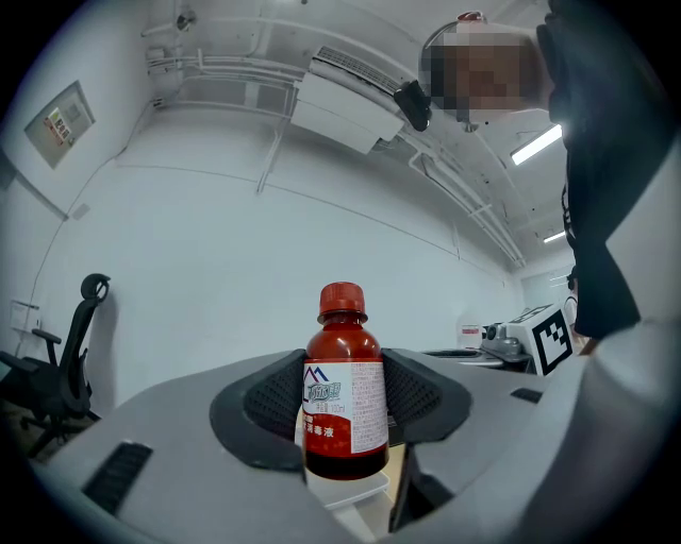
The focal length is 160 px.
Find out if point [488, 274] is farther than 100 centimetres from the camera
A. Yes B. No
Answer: A.
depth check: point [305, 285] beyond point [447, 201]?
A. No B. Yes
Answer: A.
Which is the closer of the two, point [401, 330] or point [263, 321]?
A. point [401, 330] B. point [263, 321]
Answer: B.
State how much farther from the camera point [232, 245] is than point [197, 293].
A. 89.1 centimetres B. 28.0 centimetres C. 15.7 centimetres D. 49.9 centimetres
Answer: C.
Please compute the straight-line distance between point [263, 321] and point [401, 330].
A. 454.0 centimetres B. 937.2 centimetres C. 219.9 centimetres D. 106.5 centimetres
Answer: D.
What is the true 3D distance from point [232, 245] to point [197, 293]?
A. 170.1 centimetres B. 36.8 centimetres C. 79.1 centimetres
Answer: B.
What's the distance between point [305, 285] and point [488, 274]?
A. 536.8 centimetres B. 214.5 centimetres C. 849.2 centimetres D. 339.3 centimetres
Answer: D.
